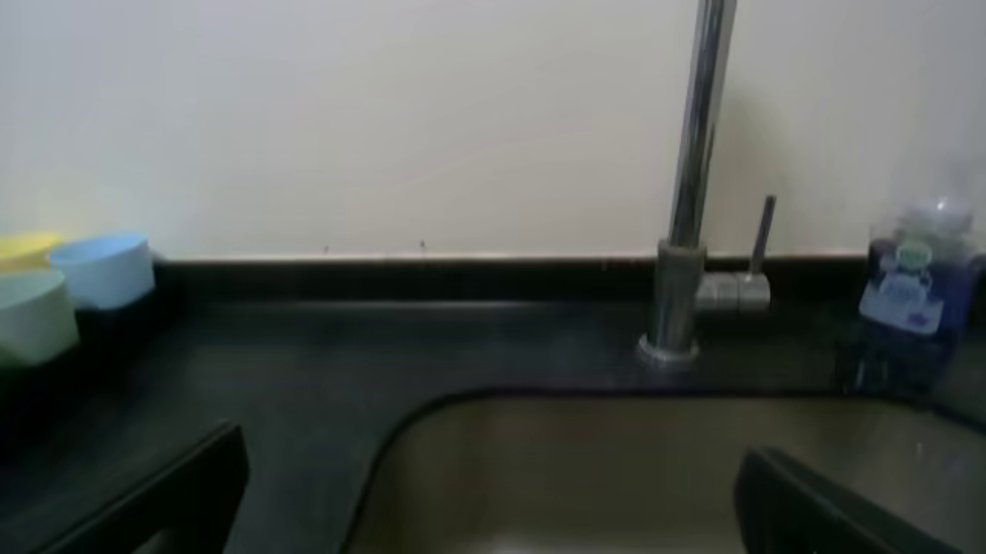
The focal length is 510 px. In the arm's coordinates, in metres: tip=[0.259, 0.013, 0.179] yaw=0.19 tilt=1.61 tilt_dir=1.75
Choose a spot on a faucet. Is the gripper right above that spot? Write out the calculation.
Faucet: pixel (689, 290)
Spot straight below the gripper: below the image
Offset right in the image ~ 0.147 m
Offset up in the image ~ 0.292 m
Image right, in the arm's axes = (cos(yaw), sin(yaw)) = (cos(0.19), sin(0.19)) = (0.982, 0.189)
Image up, in the arm's axes = (-sin(yaw), cos(yaw)) = (-0.189, 0.982)
Move = offset right * image right + offset up * image up = 0.147 * (0.982, 0.189) + 0.292 * (-0.189, 0.982) = (0.089, 0.315) m
Target = tip + move = (0.259, 0.013) + (0.089, 0.315) = (0.348, 0.328) m
Distance to move = sqrt(0.089**2 + 0.315**2) = 0.327 m
Lined up (within 0.02 m)? 0.327 >= 0.02, so no
